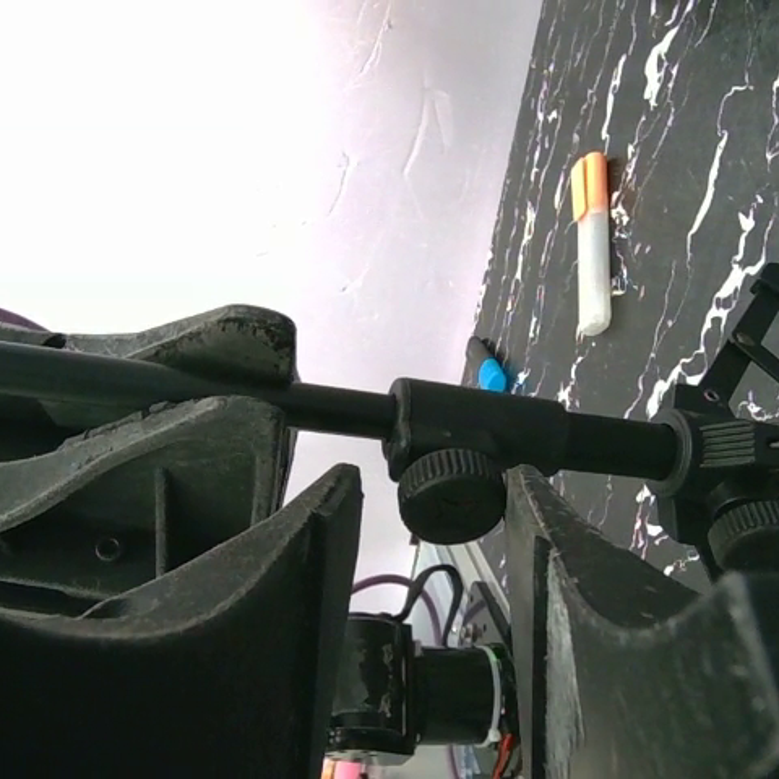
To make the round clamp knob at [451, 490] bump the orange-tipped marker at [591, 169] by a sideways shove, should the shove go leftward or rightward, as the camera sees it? rightward
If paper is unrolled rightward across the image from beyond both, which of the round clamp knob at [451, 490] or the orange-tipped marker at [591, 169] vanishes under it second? the orange-tipped marker
